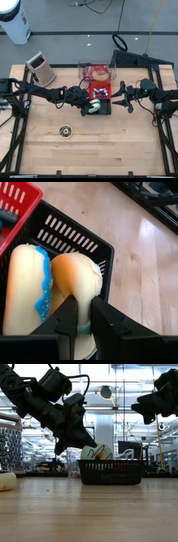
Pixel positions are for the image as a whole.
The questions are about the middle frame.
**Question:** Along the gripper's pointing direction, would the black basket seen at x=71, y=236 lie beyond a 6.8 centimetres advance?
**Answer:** yes

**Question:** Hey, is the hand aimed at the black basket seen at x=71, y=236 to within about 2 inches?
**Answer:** yes

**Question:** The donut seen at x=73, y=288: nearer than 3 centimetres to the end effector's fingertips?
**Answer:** yes

